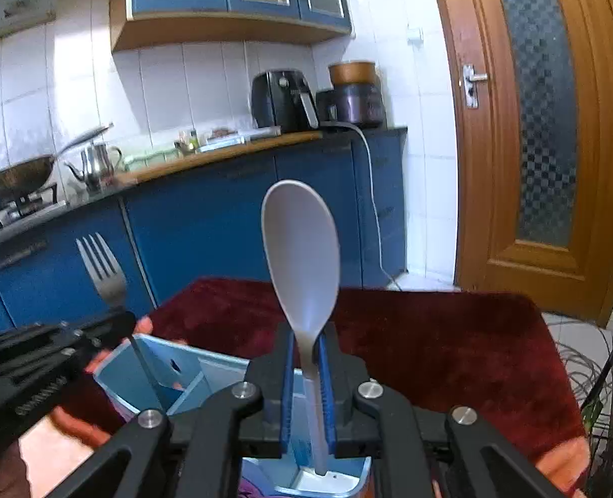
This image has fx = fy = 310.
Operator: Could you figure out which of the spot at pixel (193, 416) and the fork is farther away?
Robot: I'd go with the fork.
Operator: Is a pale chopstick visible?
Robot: nope
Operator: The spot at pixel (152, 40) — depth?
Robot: The camera is 89.0 centimeters from the spot at pixel (152, 40).
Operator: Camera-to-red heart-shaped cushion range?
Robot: I can't answer that: there isn't a red heart-shaped cushion in the photo.
